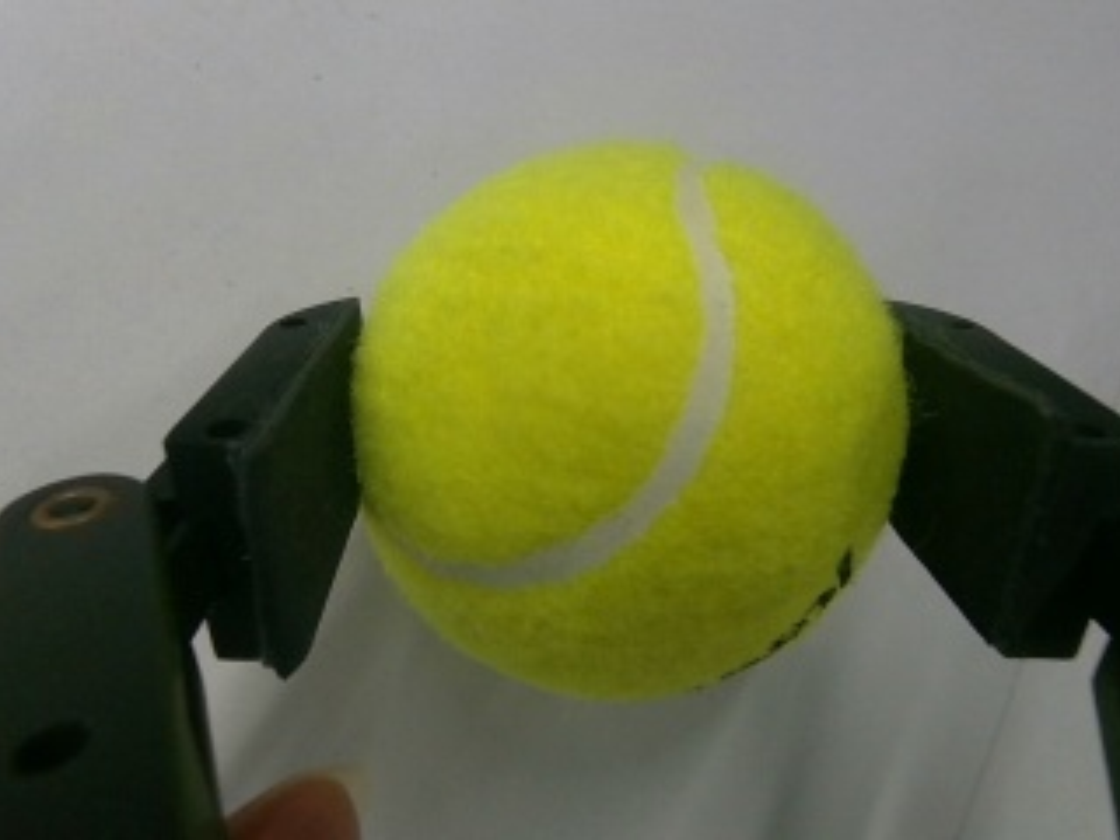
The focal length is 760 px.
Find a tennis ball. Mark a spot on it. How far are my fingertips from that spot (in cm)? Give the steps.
Where the fingertips would meet: at (600, 387), depth ≈ 10.8 cm
Tennis ball: at (631, 386), depth ≈ 7.7 cm
Ahead = object depth - fingertip depth = 7.7 - 10.8 = -3.1 cm
Right of the fingertips ≈ 0.2 cm
Down from the fingertips ≈ 0.1 cm
Straight-line distance = √(ahead² + right² + down²) = √((-3.1)² + 0.2² + 0.1²) = 3.1 cm
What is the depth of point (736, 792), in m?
0.122
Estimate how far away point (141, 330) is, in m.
0.127
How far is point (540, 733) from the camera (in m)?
0.119
